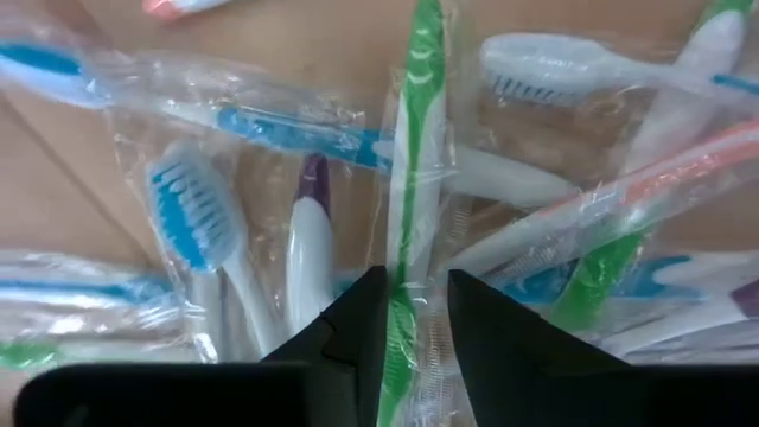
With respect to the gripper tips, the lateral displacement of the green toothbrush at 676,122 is 0.06 meters to the right.
